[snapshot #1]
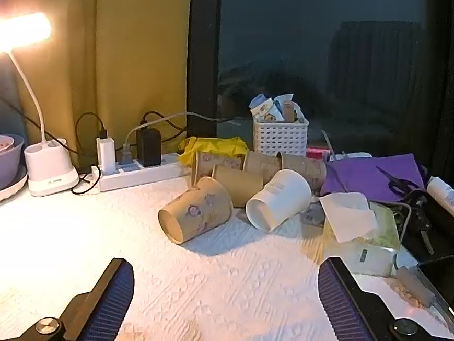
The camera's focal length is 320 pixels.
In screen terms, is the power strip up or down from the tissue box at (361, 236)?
up
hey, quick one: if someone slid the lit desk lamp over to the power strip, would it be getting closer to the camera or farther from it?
farther
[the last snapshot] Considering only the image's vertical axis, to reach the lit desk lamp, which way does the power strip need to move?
up
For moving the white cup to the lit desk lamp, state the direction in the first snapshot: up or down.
up
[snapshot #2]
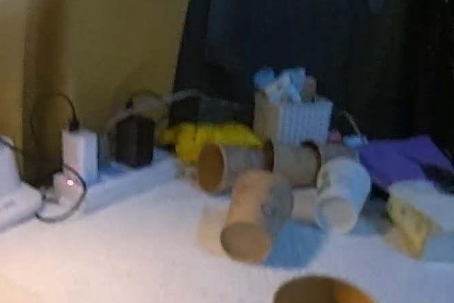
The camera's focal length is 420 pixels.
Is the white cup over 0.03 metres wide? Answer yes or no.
Yes
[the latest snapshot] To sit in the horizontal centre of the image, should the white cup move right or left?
left
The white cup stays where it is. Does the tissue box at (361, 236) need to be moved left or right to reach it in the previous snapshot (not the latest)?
left
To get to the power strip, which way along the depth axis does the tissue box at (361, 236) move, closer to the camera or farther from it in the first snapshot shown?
farther
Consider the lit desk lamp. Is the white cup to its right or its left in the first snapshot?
right
